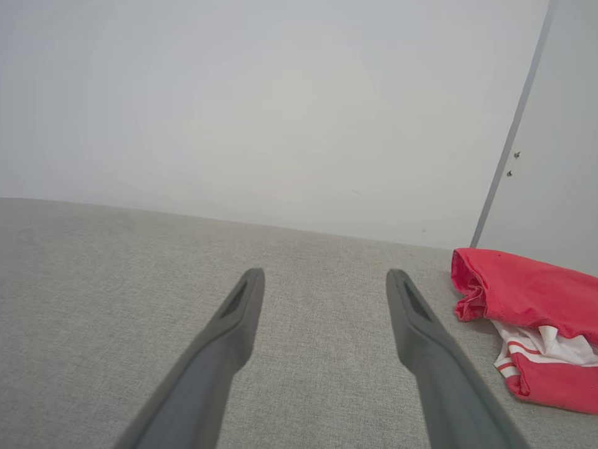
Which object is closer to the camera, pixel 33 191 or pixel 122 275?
pixel 122 275

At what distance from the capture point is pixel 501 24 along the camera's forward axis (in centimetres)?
45.9

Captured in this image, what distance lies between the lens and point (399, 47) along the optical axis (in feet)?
1.622

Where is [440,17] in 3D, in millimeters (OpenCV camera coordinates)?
(225, -330, 464)

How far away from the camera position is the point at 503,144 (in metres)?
0.538

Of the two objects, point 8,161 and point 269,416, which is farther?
point 8,161

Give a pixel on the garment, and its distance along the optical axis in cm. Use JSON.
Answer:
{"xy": [571, 323], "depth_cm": 23.8}

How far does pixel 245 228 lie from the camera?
451mm

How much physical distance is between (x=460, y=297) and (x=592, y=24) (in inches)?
20.69

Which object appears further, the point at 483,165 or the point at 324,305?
the point at 483,165

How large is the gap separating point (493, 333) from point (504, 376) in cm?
4.7

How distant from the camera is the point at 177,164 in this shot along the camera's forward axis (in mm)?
644

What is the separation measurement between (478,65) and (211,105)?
477 mm

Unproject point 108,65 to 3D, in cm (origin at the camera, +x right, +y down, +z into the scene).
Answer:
(-35.2, -29.4, 57.7)

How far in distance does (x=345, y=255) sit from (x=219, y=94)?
39.4 cm

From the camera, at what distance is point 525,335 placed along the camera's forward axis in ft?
0.832

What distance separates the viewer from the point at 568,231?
591mm

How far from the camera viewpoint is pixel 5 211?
51.4cm
